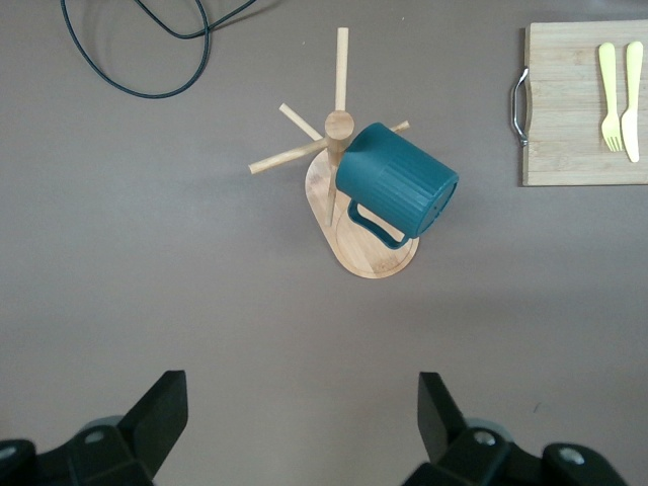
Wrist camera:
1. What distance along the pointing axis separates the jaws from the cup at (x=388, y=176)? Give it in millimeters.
208
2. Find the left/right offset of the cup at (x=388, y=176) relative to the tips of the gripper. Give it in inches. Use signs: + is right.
+2.6
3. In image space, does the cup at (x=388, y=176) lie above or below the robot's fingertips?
above
